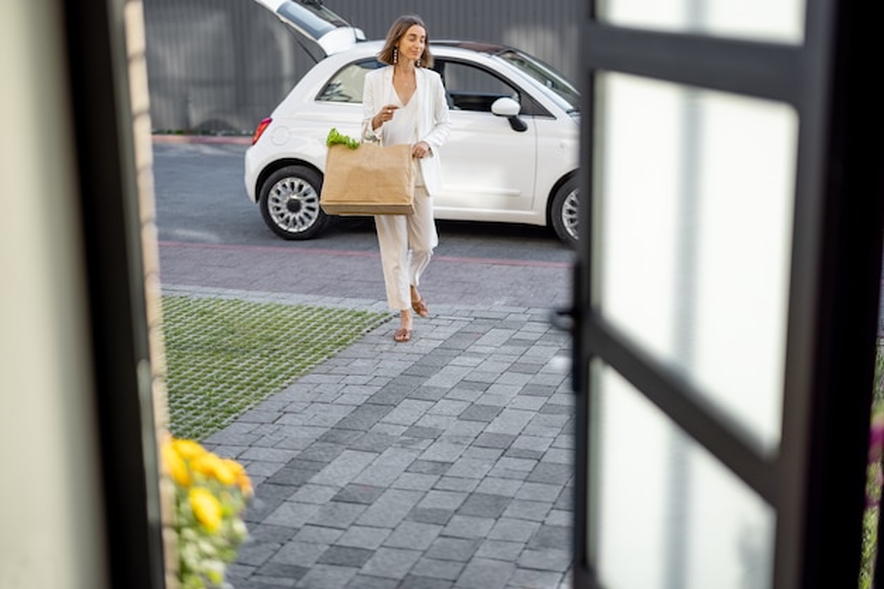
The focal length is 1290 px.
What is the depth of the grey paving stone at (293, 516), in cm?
560.5
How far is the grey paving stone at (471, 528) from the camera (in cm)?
544.1
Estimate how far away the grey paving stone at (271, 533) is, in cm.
541.4
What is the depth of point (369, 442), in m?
6.45
